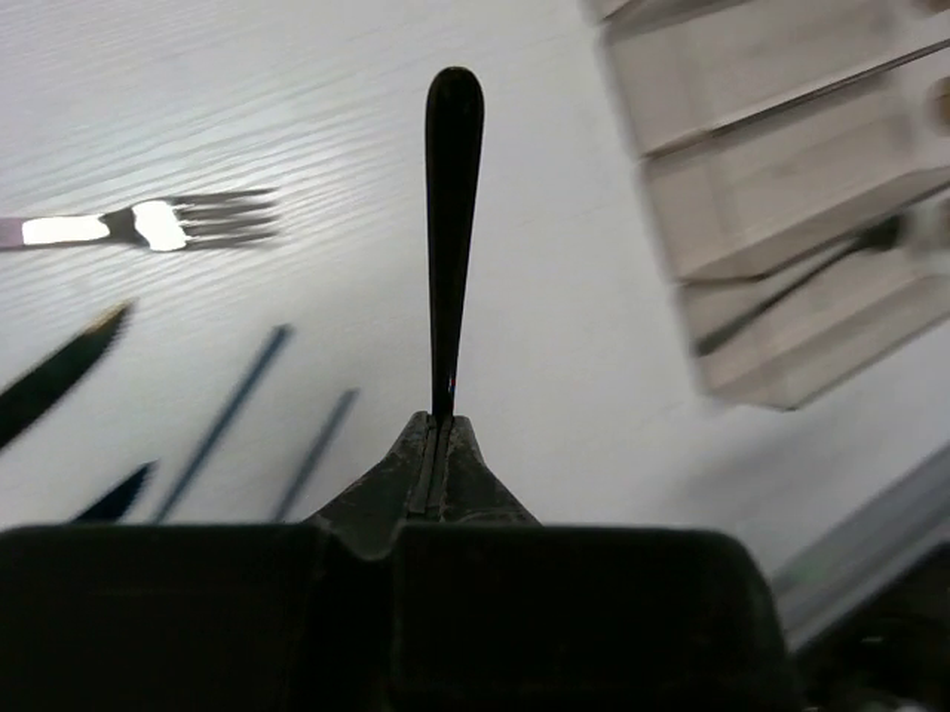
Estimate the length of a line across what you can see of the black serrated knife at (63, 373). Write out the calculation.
Real span ~ 1.5 cm
Endpoints: (49, 356), (73, 385)
Span in the image = sqrt((73 - 49)**2 + (385 - 356)**2) = 38 px
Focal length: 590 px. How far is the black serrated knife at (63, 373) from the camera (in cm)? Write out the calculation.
Depth = focal length * real span / span in the image = 590 * 1.5 / 38 = 23.3 cm
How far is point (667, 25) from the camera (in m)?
0.344
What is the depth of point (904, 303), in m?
0.439
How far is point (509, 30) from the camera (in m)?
0.311
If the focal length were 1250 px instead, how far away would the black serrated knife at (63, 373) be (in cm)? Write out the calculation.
Depth = focal length * real span / span in the image = 1250 * 1.5 / 38 = 49.3 cm
